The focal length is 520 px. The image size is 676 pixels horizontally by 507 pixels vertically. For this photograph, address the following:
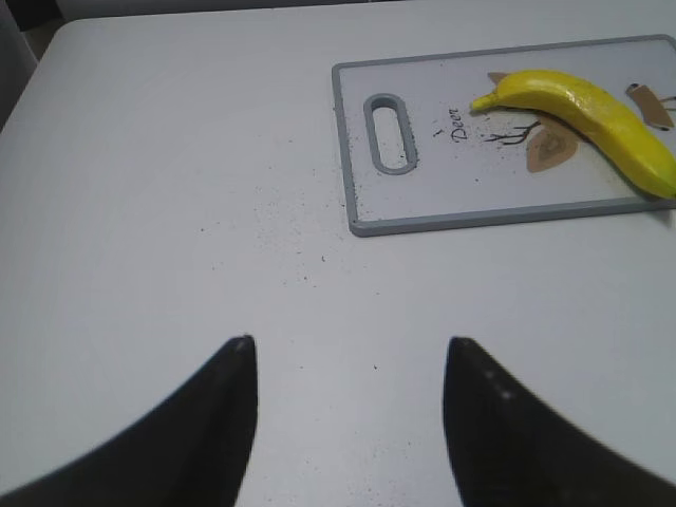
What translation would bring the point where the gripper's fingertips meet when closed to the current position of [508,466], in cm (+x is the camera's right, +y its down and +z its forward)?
(2.3, 0.2, -4.0)

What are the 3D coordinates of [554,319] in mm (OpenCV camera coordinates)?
(150, 58, 368)

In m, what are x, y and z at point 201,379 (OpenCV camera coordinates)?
(-0.026, 0.026, 0.095)

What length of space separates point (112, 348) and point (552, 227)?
0.345 metres

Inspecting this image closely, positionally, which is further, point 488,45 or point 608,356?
point 488,45

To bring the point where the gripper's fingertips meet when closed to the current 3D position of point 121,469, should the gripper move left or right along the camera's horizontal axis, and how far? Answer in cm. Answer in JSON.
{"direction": "left", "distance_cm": 3.1}

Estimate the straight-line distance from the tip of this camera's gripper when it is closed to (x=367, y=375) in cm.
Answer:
23.7

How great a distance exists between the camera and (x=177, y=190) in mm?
456

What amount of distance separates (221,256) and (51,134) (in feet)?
0.776

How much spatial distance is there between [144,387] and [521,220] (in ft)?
1.012

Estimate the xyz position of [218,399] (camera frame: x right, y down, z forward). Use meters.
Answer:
(-0.021, 0.028, 0.089)

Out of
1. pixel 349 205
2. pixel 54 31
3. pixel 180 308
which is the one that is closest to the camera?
pixel 180 308

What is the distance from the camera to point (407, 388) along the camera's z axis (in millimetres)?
343

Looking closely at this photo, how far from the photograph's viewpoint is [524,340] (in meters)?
0.359

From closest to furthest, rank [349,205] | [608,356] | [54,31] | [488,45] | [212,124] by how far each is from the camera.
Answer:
1. [608,356]
2. [349,205]
3. [212,124]
4. [488,45]
5. [54,31]

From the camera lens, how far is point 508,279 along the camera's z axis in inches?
15.30

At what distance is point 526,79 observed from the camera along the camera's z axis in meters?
0.473

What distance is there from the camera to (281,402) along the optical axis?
340mm

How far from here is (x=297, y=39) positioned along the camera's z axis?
584 mm

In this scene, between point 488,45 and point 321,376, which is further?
point 488,45

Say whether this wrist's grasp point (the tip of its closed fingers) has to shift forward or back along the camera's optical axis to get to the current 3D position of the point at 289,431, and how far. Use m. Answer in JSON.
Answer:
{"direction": "forward", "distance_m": 0.209}

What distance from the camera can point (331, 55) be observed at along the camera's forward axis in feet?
1.849

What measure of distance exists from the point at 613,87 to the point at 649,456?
13.61 inches

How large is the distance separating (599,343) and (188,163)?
365mm

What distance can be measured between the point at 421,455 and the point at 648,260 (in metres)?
0.229

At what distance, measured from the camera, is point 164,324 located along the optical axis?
0.378 meters

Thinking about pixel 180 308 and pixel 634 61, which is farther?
pixel 634 61
